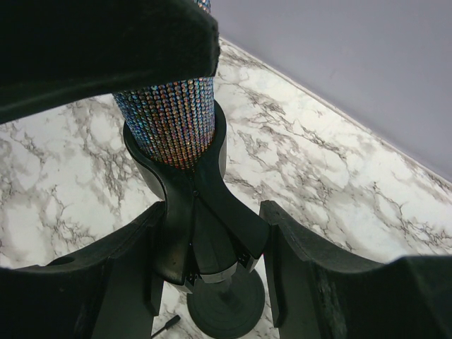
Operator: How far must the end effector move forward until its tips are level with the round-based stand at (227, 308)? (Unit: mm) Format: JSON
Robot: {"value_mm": 17}
